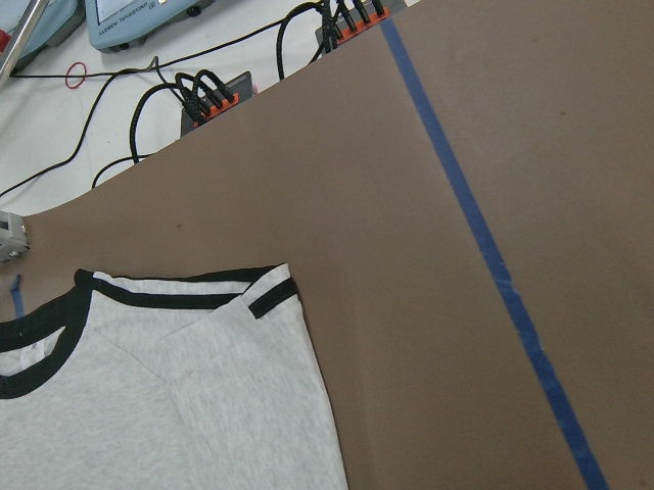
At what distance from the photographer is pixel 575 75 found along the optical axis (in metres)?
0.304

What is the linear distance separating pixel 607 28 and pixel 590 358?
21.1cm

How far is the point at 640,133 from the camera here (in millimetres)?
282

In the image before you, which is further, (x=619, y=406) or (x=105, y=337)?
(x=105, y=337)

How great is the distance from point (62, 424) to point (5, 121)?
0.519 metres

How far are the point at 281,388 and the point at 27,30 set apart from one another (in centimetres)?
62.9

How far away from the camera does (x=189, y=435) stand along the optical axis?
33.8 centimetres

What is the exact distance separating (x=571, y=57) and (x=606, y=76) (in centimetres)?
2.5

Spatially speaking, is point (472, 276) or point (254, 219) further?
point (254, 219)

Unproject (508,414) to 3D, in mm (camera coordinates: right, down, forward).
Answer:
(103, 98, 271)

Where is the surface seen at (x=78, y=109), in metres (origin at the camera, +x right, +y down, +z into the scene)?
(-0.340, -0.182, 0.641)

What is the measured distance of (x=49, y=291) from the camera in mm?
427

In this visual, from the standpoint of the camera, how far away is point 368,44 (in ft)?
1.207

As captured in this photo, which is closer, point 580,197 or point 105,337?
point 580,197

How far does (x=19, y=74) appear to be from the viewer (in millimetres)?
709

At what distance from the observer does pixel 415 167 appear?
1.078 feet

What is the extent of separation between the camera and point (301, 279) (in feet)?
1.116

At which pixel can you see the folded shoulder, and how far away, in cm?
[205,388], 34.3 cm
